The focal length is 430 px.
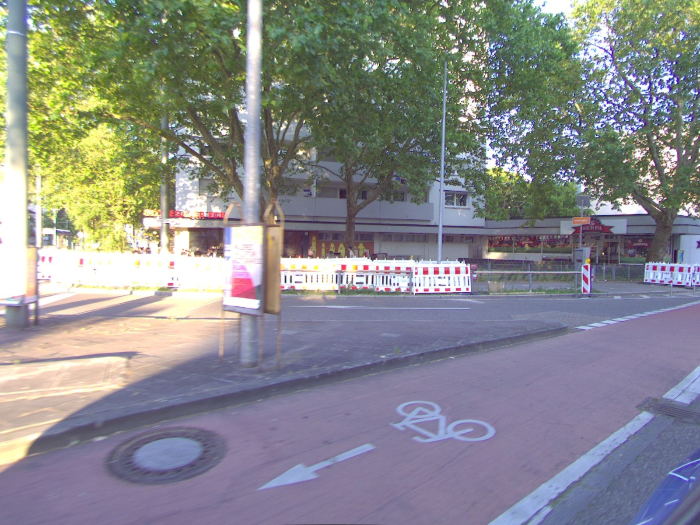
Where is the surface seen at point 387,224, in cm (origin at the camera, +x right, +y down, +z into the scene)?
(294, -289, 3401)

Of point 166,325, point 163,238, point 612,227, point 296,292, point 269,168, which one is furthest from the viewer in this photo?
point 612,227

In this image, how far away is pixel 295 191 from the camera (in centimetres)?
3484

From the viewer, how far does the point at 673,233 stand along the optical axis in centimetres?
2813

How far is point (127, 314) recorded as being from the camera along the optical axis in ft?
29.5

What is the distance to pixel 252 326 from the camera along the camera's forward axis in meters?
7.23

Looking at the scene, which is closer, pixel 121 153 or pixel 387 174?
pixel 121 153

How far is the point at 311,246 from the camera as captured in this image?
27.3m

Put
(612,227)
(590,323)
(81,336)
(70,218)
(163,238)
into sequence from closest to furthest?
(81,336), (590,323), (163,238), (70,218), (612,227)

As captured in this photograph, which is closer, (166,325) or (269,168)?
(166,325)

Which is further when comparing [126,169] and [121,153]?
[126,169]

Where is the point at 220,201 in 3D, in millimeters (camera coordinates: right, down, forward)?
(-9610, -4308, 31719)

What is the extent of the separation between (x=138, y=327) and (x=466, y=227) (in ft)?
106

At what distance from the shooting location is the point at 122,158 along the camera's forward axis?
25912 mm

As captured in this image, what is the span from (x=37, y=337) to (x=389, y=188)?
26.3 meters

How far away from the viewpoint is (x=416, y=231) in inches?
1463

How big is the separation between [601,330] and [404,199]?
92.6ft

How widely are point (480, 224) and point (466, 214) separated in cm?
165

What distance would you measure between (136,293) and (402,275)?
1066 centimetres

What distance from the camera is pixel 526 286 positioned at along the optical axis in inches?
724

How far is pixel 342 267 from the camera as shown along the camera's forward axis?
1521cm

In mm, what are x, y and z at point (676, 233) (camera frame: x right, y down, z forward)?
(23759, -2007, 32505)

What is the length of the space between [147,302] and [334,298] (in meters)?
5.35
